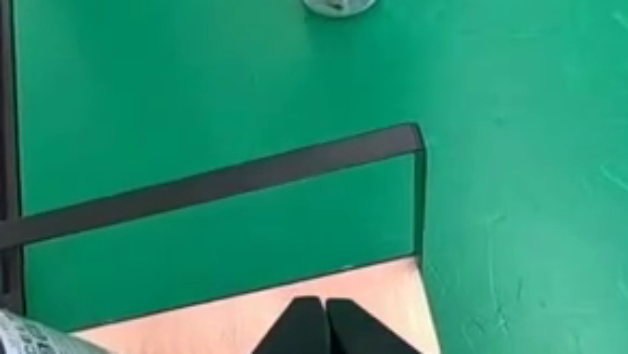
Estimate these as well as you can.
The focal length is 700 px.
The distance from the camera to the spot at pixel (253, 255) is 16.1 inches.
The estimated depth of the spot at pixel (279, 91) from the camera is 17.8 inches.
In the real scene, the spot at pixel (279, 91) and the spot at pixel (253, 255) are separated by 4.4 inches, point to point.
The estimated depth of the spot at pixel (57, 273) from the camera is 16.5 inches.
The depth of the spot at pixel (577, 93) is 16.9 inches.
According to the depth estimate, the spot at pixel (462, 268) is 15.5 inches from the camera.
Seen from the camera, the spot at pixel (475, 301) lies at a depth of 15.2 inches.
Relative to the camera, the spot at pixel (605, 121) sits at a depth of 16.6 inches.
